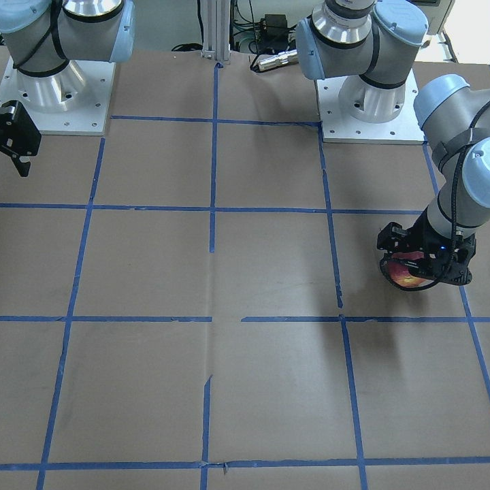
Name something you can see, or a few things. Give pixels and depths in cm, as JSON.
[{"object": "black power adapter", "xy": [274, 28], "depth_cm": 222.9}, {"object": "aluminium frame post", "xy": [216, 13], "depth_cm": 108.7}, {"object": "silver cylindrical connector", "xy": [286, 58], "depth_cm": 117.8}]
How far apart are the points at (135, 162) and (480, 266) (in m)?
0.741
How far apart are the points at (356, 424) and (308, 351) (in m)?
0.140
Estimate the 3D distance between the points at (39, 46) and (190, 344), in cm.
65.0
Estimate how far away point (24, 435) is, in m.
0.742
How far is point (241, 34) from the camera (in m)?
2.286
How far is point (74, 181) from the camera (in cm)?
99.0
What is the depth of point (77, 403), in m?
0.770
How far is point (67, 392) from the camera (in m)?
0.775
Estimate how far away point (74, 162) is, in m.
1.016
